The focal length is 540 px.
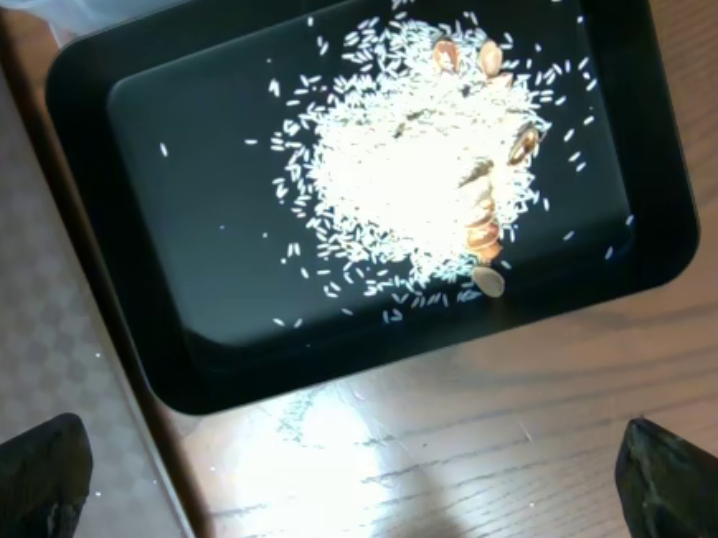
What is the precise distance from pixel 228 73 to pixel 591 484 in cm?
30.5

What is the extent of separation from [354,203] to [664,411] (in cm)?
20.9

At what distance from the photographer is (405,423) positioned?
1.003 feet

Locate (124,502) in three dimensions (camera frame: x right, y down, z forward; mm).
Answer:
(-139, 139, 313)

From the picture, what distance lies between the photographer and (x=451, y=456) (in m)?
0.308

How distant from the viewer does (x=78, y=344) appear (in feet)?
0.982

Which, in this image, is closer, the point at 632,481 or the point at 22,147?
the point at 632,481

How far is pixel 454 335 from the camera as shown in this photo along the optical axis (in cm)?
27.4

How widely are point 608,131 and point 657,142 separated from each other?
0.030 m

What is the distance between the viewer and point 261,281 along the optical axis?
0.961 ft

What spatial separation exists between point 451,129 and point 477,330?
4.11 inches

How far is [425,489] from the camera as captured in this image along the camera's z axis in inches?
12.26

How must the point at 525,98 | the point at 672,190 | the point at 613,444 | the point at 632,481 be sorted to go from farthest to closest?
the point at 613,444
the point at 525,98
the point at 672,190
the point at 632,481

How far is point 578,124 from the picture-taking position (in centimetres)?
27.9

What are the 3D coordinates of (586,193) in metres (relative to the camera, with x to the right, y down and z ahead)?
(0.120, -0.040, 0.285)

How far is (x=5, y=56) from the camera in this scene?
27.9cm

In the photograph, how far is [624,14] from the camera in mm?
248

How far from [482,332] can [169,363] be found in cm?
16.4

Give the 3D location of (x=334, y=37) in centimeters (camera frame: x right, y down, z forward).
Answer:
(-1.3, -11.9, 27.4)

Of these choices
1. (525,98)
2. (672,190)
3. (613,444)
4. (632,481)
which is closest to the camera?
(632,481)

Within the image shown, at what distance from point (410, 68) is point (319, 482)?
23.6cm

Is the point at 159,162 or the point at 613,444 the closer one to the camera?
the point at 159,162

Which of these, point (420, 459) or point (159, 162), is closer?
point (159, 162)
